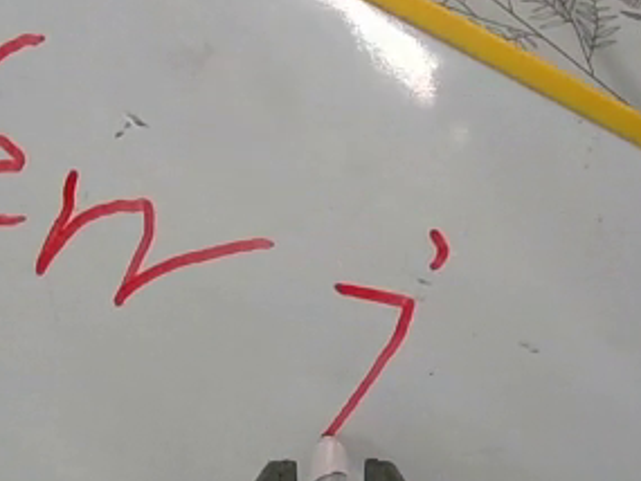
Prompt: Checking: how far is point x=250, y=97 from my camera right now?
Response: 19.2 centimetres from the camera.

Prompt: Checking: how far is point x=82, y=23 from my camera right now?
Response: 19.7 centimetres from the camera.

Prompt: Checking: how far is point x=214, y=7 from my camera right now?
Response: 19.2 centimetres from the camera.

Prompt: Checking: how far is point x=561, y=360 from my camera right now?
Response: 18.5 centimetres from the camera.

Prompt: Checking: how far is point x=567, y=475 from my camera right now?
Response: 18.6 centimetres from the camera.

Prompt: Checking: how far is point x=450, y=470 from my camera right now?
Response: 19.1 centimetres from the camera.

